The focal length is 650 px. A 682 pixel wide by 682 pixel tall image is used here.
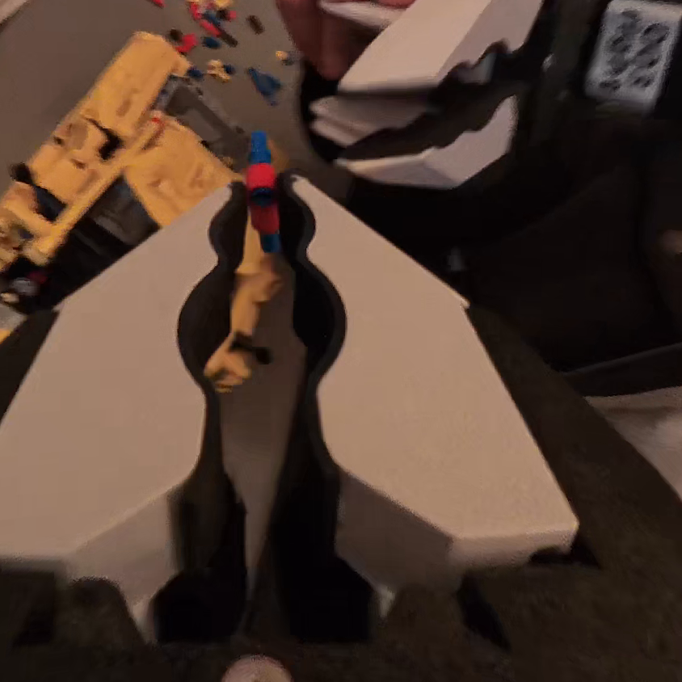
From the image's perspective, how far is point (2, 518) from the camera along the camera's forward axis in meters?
0.066

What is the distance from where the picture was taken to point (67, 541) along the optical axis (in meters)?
0.065

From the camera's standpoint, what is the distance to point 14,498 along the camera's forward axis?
0.068 m

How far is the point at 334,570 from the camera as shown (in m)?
0.304

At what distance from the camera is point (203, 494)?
73 mm

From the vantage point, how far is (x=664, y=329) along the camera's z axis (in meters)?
0.401

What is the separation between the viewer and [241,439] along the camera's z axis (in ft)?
1.056

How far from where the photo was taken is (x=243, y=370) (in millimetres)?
281
